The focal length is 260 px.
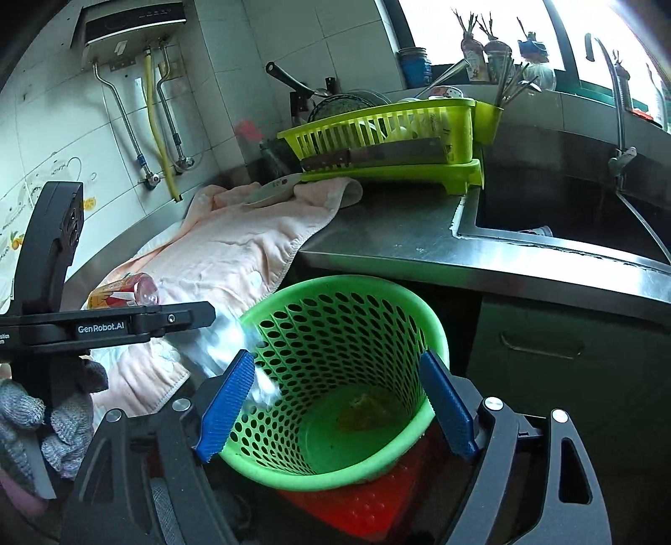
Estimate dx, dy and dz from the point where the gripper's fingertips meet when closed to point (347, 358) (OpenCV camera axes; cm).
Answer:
(2.0, 8.5, 28.9)

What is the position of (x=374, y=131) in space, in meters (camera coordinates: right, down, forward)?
(0.073, -0.283, 0.408)

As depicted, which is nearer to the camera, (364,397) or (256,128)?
(364,397)

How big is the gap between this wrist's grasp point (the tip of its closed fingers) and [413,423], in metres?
0.100

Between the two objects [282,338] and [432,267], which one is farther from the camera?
[282,338]

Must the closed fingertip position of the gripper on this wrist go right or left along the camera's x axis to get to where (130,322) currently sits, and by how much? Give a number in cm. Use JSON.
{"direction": "left", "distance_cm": 10.8}

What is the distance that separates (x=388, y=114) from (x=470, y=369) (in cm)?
43.3

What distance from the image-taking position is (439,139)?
0.341 m

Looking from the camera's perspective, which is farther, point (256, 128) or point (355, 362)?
point (256, 128)

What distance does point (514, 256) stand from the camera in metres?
0.244

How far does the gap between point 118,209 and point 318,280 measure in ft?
2.242

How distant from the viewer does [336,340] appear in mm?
400

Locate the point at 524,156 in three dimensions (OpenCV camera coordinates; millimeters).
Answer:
(493, -335, 471)

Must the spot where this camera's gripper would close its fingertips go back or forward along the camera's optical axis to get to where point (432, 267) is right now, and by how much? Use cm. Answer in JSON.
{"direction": "forward", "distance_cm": 15.1}

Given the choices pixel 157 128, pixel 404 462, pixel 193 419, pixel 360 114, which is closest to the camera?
pixel 193 419

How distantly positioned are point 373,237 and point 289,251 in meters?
0.126

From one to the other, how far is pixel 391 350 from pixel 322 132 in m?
0.424

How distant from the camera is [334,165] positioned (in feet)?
1.622

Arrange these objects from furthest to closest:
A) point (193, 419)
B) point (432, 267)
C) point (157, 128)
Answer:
point (157, 128) → point (432, 267) → point (193, 419)

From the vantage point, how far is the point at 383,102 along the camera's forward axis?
479 mm

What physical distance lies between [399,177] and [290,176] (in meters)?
0.381

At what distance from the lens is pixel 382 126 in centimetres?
39.4

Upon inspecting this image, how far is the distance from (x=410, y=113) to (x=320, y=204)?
0.246 metres

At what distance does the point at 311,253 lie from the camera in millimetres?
371

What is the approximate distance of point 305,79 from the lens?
65.3 cm

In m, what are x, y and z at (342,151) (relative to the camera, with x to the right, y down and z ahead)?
(0.016, -0.256, 0.445)

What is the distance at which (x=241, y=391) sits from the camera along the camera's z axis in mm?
100
